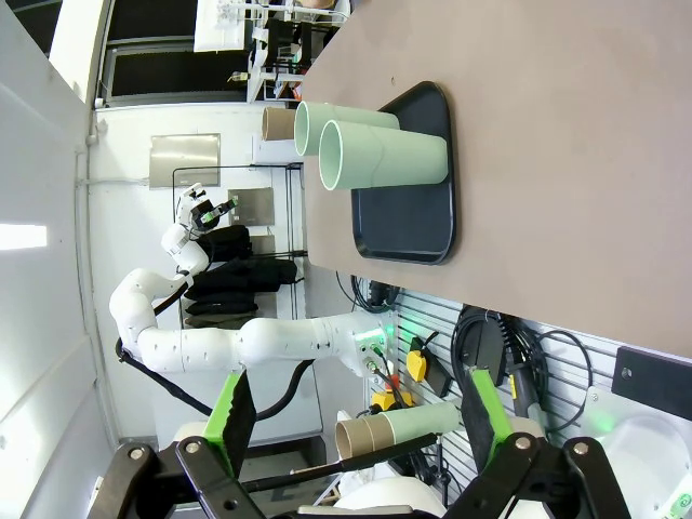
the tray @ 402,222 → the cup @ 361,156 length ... 21.5 centimeters
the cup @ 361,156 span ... 16.8 centimeters
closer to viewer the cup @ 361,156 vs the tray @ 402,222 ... the cup
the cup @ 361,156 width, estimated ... 7.3 centimeters
